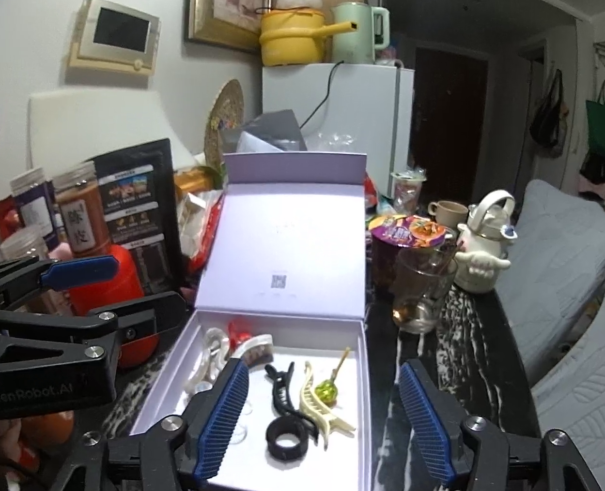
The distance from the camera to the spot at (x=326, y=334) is 0.365 m.
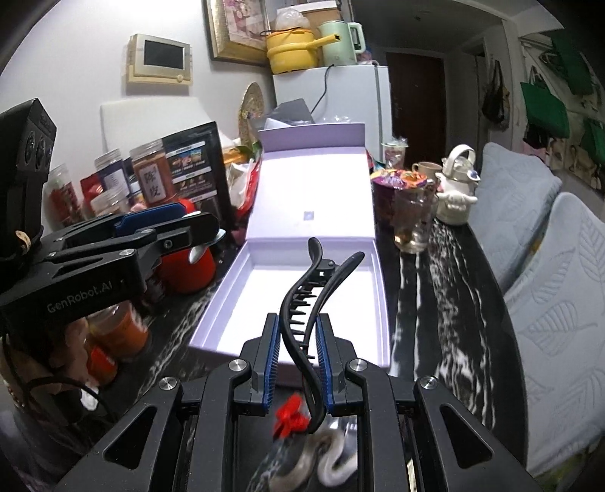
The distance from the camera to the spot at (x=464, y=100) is 1.955 m.
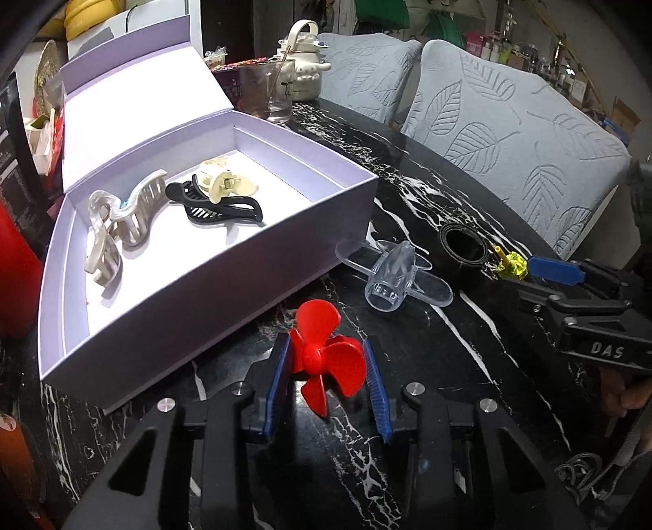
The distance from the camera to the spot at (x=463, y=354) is 0.133 m.
